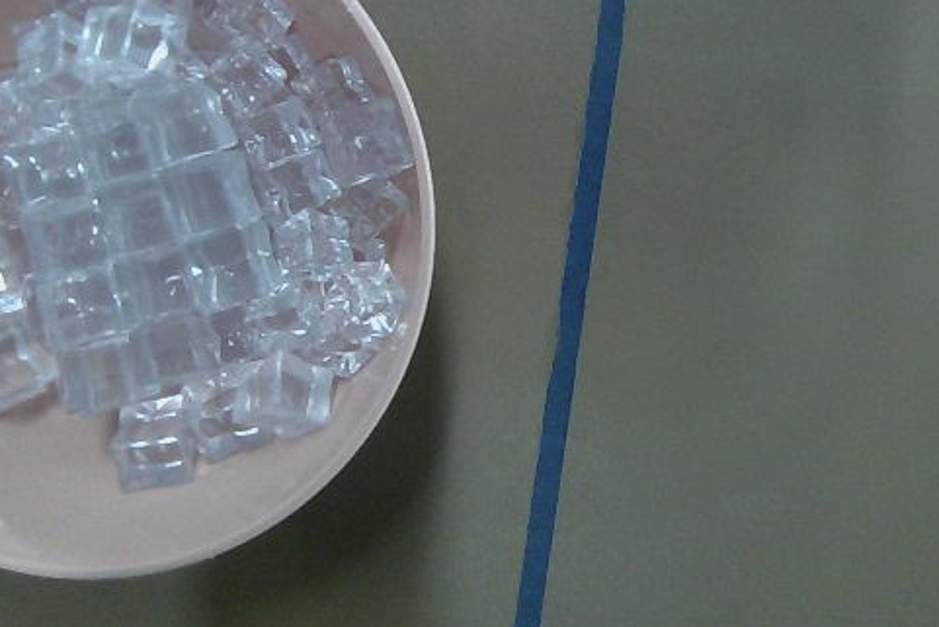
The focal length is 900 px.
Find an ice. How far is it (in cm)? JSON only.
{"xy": [153, 442], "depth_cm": 30.2}
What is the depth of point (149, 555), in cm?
26.3
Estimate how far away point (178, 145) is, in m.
0.289
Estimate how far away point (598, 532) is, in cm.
35.0
